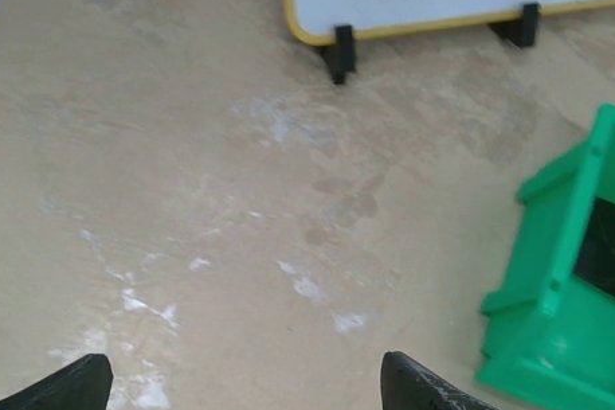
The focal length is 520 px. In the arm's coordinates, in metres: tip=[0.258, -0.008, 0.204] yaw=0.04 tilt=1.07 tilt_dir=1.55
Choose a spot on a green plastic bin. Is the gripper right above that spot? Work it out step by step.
Green plastic bin: at (602, 358)
Where the gripper would land: (224, 385)
Error right in the picture ≈ 0.263 m
Error up in the picture ≈ 0.018 m
Picture right, in the arm's axes = (cos(yaw), sin(yaw)) = (cos(0.04), sin(0.04)) = (0.999, 0.040)
Picture up, in the arm's axes = (-sin(yaw), cos(yaw)) = (-0.040, 0.999)
Move = error right × picture right + error up × picture up = 0.263 × (0.999, 0.040) + 0.018 × (-0.040, 0.999) = (0.262, 0.029) m
New position = tip + move = (0.258, -0.008) + (0.262, 0.029) = (0.520, 0.021) m
Distance to move = √(0.262² + 0.029²) = 0.264 m
Lined up (within 0.02 m)? 0.264 ≥ 0.02, so no
